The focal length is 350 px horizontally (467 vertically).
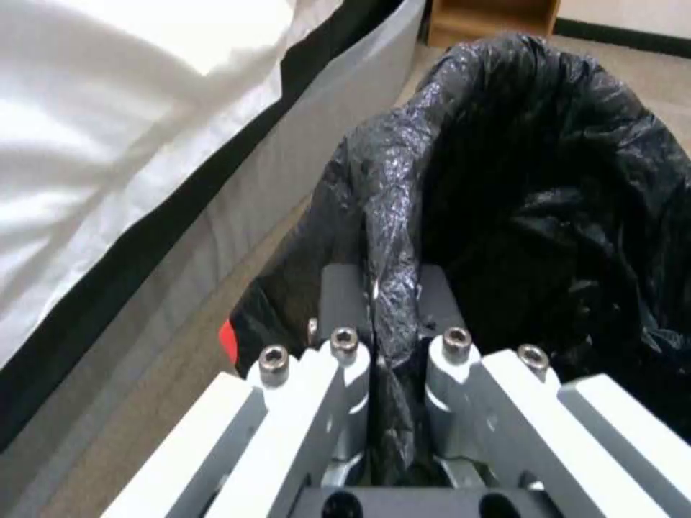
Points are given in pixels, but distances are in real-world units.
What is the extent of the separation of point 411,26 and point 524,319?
0.91 metres

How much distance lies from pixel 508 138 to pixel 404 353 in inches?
4.83

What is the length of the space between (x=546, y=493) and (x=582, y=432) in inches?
0.46

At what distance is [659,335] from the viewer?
0.19 metres

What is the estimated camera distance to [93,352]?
43.3 centimetres

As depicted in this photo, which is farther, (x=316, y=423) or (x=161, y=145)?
(x=161, y=145)

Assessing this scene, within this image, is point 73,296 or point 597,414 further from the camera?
point 73,296

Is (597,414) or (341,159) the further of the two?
(341,159)

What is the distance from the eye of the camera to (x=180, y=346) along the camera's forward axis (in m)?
0.56

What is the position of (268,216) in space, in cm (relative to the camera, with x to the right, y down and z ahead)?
(-14.9, -5.9, 67.0)

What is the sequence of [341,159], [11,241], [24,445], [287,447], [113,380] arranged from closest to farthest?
[287,447]
[341,159]
[11,241]
[24,445]
[113,380]

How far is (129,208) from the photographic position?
294mm

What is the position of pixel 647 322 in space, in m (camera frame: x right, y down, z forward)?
(0.164, 0.026, 0.189)

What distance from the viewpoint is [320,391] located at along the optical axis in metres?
0.08

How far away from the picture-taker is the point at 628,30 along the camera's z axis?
4.257ft

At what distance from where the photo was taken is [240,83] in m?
0.36

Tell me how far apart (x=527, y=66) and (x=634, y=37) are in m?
1.61

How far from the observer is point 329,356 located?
0.283 ft

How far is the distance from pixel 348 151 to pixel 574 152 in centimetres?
12.5

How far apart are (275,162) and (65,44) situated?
16.85 inches

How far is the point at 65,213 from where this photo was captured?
0.24 m

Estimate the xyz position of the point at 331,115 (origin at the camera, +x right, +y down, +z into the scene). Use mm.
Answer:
(-30, -223, 730)

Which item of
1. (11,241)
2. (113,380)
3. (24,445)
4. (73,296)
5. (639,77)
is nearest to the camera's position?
(11,241)
